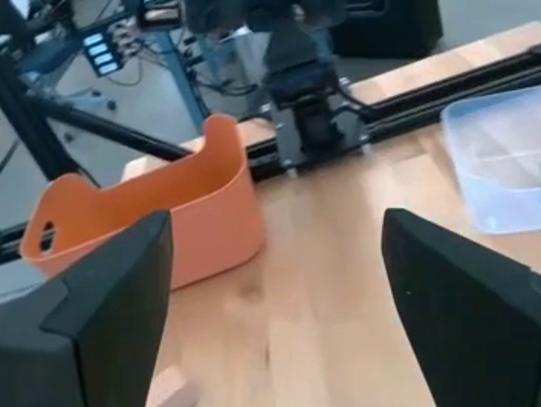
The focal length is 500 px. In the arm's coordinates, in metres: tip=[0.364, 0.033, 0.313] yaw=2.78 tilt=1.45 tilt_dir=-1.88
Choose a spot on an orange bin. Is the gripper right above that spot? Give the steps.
Orange bin: pixel (208, 210)
Going straight down, the gripper lands: below the image
Error right in the image ≈ -0.122 m
Error up in the image ≈ 0.332 m
Image right, in the arm's axes = (cos(yaw), sin(yaw)) = (cos(2.78), sin(2.78)) = (-0.935, 0.354)
Image up, in the arm's axes = (-sin(yaw), cos(yaw)) = (-0.354, -0.935)
Move = error right * image right + error up * image up = -0.122 * (-0.935, 0.354) + 0.332 * (-0.354, -0.935) = (-0.003, -0.354) m
New position = tip + move = (0.364, 0.033) + (-0.003, -0.354) = (0.361, -0.321) m
Distance to move = sqrt((-0.003)^2 + (-0.354)^2) = 0.354 m
Lined up (within 0.02 m)? 0.354 >= 0.02, so no
